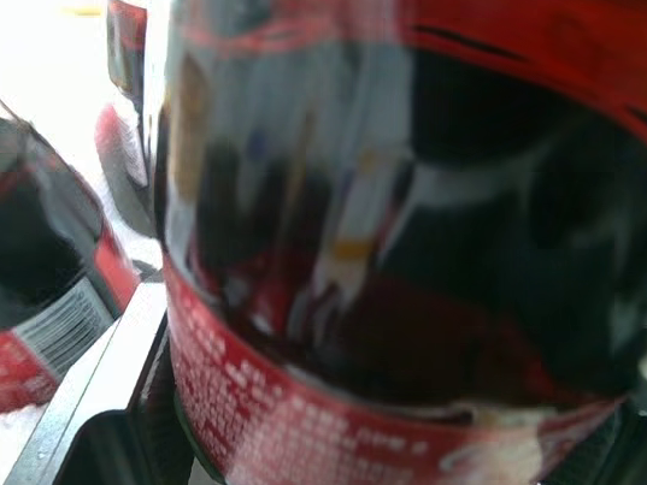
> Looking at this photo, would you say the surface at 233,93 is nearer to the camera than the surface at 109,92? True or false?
true
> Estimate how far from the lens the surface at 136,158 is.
I'd say 15.3 centimeters.
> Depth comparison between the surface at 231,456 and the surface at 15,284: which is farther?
My answer is the surface at 15,284.
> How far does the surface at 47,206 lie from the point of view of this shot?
The camera is 9.5 centimeters from the surface at 47,206.
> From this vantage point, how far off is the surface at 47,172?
About 9.6 centimeters from the camera.
